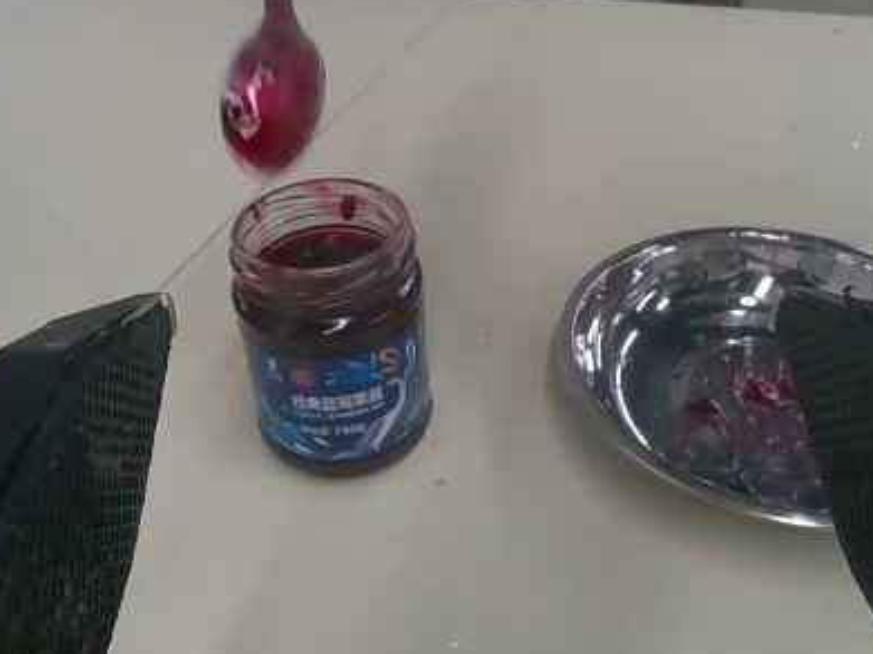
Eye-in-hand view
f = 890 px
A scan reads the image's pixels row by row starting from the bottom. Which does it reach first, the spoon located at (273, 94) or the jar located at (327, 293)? the jar
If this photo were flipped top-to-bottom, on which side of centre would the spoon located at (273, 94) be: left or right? left
